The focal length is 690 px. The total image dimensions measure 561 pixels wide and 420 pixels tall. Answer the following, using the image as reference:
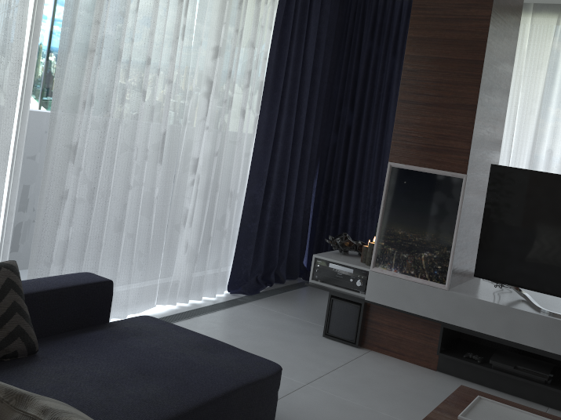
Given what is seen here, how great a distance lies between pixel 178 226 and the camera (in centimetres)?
464

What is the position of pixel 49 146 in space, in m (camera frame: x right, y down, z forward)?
(-1.20, -0.33, 3.53)

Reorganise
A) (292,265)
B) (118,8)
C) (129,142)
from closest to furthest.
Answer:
(118,8), (129,142), (292,265)

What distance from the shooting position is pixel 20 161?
355cm

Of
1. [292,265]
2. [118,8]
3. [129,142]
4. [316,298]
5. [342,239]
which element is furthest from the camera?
[292,265]

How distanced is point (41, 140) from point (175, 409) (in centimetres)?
192

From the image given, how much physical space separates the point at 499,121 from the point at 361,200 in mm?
1641

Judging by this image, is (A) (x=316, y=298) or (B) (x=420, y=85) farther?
(A) (x=316, y=298)

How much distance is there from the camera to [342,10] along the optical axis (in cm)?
610

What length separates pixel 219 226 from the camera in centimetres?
510

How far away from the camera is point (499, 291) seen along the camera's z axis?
4.50 m

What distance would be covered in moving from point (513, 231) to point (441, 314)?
0.66m

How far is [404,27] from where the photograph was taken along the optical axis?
5.83 m

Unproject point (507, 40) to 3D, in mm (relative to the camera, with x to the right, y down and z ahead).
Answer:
(1492, -1119, 4559)

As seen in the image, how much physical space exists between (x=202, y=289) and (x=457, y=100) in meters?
2.19

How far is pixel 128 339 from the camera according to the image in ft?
10.0

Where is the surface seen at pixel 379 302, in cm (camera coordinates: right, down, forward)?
(62, 57, 448)

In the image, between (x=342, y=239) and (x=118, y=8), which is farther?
(x=342, y=239)

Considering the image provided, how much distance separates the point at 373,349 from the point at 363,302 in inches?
12.1

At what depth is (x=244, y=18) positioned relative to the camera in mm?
4820

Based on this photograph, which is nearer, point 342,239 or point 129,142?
point 129,142

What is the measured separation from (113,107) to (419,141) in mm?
1893

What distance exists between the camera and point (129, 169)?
4.08 m
